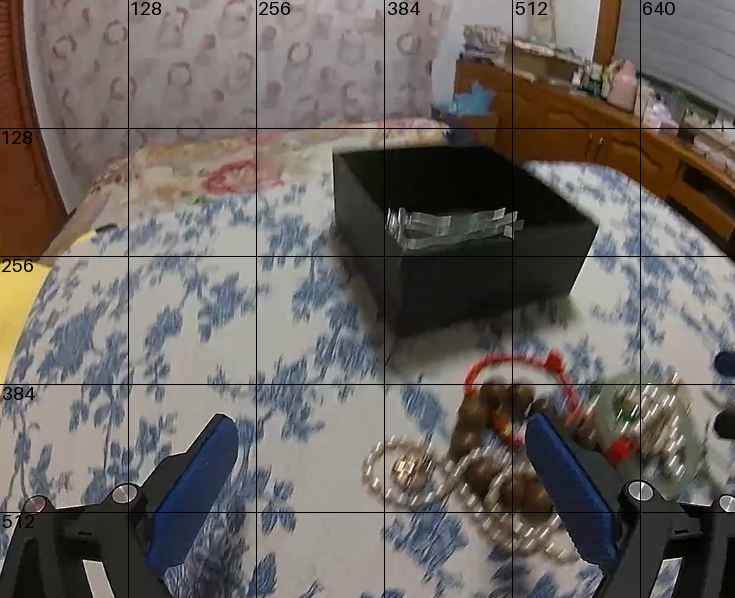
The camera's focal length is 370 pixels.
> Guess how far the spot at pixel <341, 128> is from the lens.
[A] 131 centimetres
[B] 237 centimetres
A
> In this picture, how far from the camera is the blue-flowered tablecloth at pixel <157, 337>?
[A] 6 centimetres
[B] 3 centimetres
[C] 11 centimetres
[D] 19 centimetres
D
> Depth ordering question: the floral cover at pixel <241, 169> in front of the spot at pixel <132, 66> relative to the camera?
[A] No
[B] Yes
B
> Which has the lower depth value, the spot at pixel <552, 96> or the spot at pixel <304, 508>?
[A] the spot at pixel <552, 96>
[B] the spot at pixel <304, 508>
B
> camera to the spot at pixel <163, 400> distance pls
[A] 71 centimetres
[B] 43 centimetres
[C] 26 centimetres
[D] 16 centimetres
D
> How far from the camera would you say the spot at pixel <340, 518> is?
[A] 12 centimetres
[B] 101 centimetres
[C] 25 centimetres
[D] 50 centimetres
A
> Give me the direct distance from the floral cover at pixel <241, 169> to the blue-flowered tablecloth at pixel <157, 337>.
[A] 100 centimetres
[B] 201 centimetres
A
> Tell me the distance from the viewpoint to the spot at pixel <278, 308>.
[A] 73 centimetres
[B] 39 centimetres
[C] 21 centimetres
C
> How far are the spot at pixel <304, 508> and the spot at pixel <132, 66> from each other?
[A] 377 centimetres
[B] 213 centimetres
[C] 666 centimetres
B
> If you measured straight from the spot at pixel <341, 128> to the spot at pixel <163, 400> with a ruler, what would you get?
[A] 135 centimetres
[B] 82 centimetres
A
